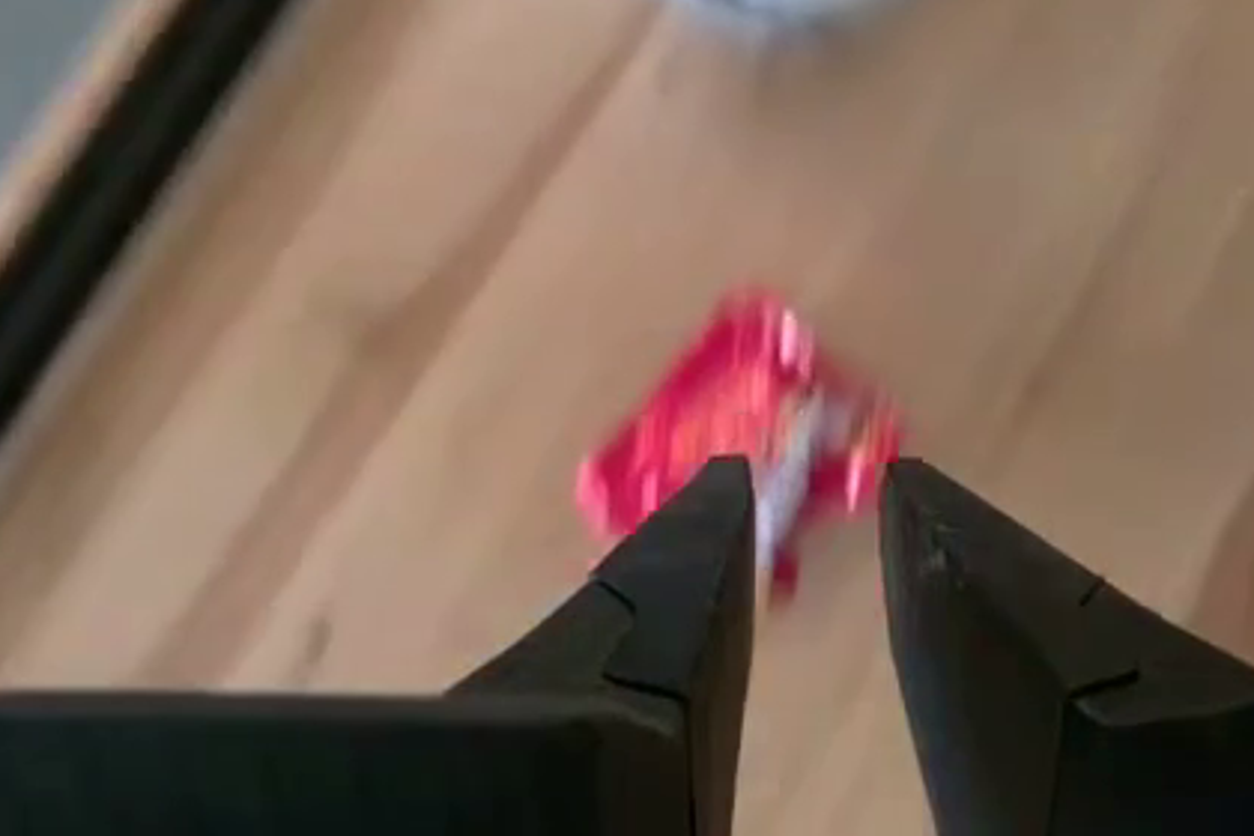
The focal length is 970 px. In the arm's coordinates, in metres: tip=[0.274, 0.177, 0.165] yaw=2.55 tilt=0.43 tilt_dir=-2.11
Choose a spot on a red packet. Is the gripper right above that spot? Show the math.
Red packet: at (753, 371)
Spot straight below the gripper: (791, 457)
Gap right in the picture: about -0.012 m
Gap up in the picture: about 0.025 m
Picture right, in the arm's axes = (cos(yaw), sin(yaw)) = (cos(2.55), sin(2.55)) = (-0.830, 0.558)
Picture up, in the arm's axes = (-sin(yaw), cos(yaw)) = (-0.558, -0.830)
Move = gap right * picture right + gap up * picture up = -0.012 * (-0.830, 0.558) + 0.025 * (-0.558, -0.830) = (-0.004, -0.027) m
Target = tip + move = (0.274, 0.177) + (-0.004, -0.027) = (0.270, 0.150) m
Length of the move = sqrt((-0.004)^2 + (-0.027)^2) = 0.027 m
Lined up (within 0.02 m)? 0.027 >= 0.02, so no
